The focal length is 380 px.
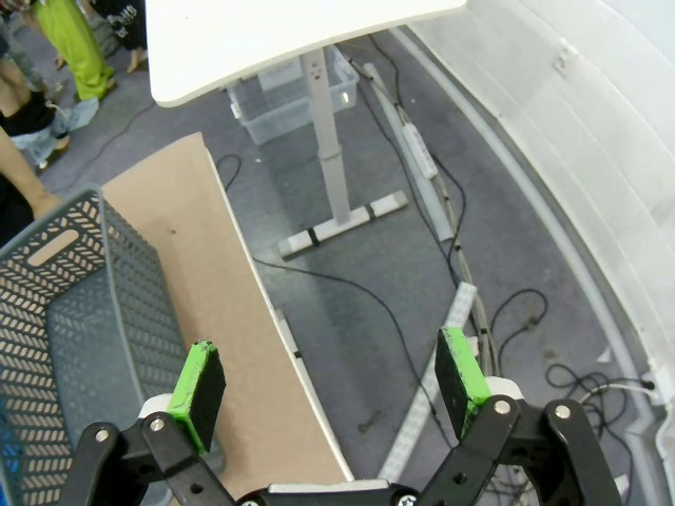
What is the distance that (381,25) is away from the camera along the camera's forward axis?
21.80 inches

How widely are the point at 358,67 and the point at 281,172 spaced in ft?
2.335

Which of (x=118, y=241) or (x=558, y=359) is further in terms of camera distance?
(x=558, y=359)

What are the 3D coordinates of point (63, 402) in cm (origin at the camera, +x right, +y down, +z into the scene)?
(-33.8, 17.0, 36.6)

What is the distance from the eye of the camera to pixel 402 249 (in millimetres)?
1354

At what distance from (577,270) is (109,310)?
145.3 centimetres

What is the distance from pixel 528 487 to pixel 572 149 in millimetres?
1138

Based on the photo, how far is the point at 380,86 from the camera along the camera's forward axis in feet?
5.414

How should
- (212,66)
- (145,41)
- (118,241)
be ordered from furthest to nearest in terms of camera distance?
(145,41) > (212,66) > (118,241)

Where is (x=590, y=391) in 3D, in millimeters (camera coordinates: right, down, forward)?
(887, 446, 1087)

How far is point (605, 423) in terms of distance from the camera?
3.393 ft

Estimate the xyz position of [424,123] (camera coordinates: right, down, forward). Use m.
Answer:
(0.378, -0.610, 1.558)

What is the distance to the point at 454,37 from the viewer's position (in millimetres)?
1410

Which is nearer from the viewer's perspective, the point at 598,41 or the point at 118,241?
the point at 118,241

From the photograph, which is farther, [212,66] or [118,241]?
[212,66]

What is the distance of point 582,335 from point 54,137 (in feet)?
9.175

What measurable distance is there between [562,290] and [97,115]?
2.534m

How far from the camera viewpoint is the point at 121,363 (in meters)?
0.377

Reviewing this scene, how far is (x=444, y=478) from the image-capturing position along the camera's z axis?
0.070 metres

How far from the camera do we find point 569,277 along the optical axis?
124.8cm

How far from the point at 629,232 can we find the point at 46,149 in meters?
2.797

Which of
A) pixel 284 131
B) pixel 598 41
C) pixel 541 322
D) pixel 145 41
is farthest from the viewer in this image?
pixel 145 41

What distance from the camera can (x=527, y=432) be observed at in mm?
84
